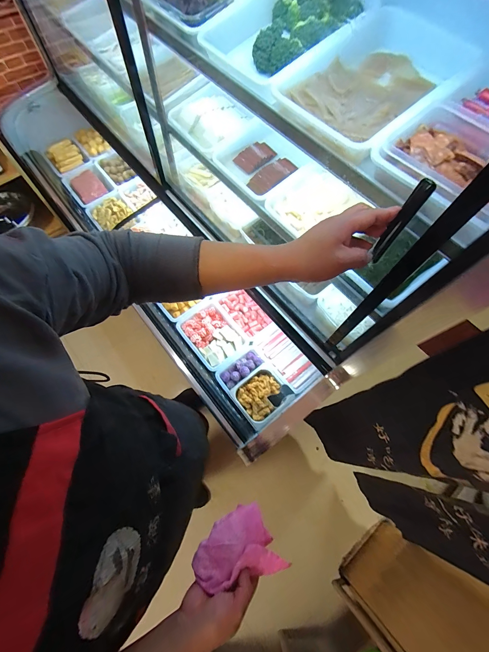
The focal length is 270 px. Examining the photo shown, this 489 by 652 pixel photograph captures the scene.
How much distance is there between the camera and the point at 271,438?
0.696m

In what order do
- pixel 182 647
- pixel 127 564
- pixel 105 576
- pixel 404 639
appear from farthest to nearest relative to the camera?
pixel 404 639 → pixel 182 647 → pixel 127 564 → pixel 105 576

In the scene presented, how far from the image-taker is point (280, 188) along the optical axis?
0.673 metres

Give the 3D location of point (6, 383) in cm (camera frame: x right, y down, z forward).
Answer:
(-17.1, 4.1, 19.3)

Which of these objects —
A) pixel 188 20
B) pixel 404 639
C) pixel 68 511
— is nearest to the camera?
pixel 68 511

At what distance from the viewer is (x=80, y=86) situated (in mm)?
1193

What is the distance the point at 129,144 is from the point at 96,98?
0.259 meters

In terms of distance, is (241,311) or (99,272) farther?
(241,311)

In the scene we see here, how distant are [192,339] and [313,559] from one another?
1.243 metres

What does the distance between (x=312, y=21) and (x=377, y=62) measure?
5.48 inches

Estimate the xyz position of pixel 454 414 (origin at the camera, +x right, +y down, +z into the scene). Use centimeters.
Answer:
(38.2, 16.1, 49.7)

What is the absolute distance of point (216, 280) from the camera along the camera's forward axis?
362 millimetres

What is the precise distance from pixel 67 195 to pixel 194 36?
104.8 centimetres

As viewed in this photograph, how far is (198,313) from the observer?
1064 millimetres

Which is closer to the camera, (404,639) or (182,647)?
(182,647)

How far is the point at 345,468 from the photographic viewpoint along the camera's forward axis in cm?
138.2

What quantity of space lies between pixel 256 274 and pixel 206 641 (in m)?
0.516

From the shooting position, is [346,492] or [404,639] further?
[346,492]

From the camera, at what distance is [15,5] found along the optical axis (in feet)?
3.406

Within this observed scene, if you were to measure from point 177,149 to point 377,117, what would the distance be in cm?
79.4

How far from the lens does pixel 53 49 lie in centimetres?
119.7

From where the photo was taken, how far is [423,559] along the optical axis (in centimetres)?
98.8

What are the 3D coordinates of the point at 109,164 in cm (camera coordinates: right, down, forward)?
(-67.7, -80.7, 135.0)
